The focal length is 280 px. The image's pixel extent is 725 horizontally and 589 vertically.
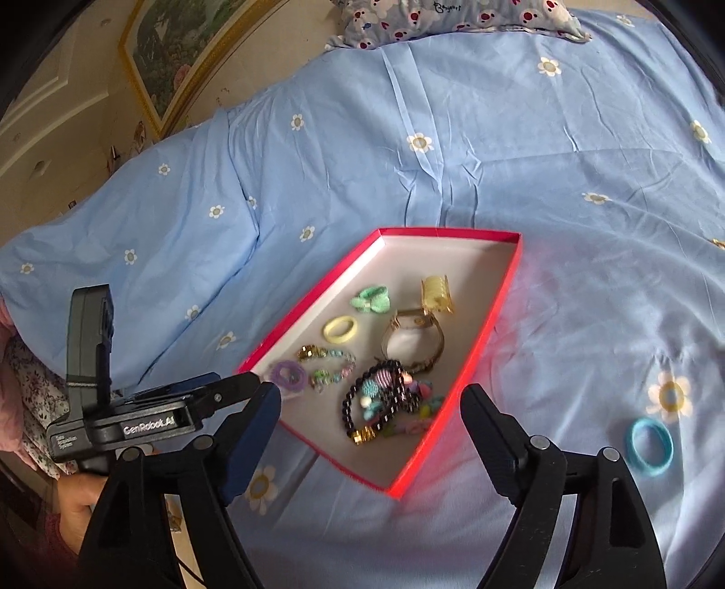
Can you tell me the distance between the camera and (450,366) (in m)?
0.21

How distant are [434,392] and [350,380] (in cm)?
8.0

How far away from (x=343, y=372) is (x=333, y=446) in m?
0.07

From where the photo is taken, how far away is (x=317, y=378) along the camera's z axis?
0.26 meters

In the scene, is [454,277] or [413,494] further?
[454,277]

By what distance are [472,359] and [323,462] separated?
5.40 inches

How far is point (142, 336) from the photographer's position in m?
0.50

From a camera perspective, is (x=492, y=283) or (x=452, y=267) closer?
(x=492, y=283)

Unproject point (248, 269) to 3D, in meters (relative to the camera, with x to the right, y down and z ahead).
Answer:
(-0.313, -0.108, 0.675)

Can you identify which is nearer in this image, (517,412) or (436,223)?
(517,412)

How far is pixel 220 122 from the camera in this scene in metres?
0.72

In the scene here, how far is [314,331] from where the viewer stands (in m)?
0.32

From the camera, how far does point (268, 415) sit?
0.300 feet

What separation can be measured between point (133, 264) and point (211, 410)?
0.71 m

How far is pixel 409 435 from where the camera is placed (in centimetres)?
18.3

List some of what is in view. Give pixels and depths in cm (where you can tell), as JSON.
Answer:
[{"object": "blue hair band", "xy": [648, 446]}, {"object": "red-rimmed tray", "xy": [494, 317], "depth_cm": 21.6}, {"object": "yellow ring band", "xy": [339, 329]}, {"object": "blue flowered bed sheet", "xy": [544, 181], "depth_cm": 34.4}, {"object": "beaded bracelet", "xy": [332, 363]}, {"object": "purple band", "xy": [286, 375]}]

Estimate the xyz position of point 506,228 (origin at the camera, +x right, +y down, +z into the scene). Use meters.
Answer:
(0.176, -0.106, 0.313)

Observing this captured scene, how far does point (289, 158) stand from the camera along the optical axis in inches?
24.28
